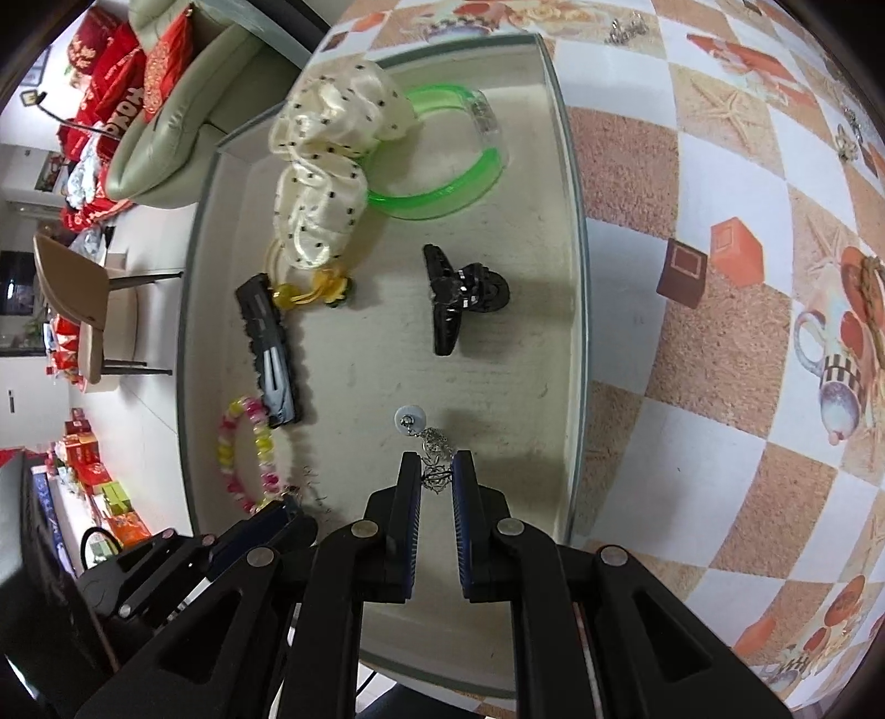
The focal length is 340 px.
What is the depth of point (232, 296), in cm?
18.8
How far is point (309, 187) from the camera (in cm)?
11.4
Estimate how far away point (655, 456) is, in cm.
11.1
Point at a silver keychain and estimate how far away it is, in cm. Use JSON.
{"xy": [410, 420], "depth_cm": 13.4}
